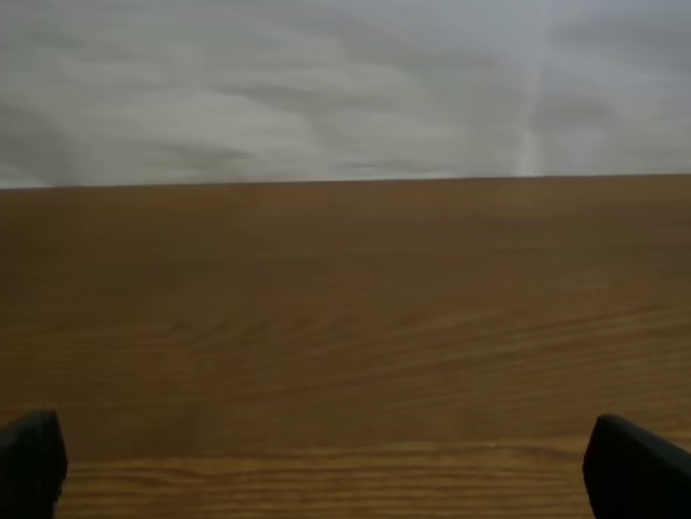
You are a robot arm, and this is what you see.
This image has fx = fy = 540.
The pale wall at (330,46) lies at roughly 57.0 centimetres from the camera.
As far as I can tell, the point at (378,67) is 58.6 centimetres from the camera.
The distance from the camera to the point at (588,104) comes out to 62.8 centimetres.
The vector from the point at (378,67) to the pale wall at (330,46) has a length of 5.8 centimetres.
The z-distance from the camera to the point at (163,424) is 32.5 centimetres.
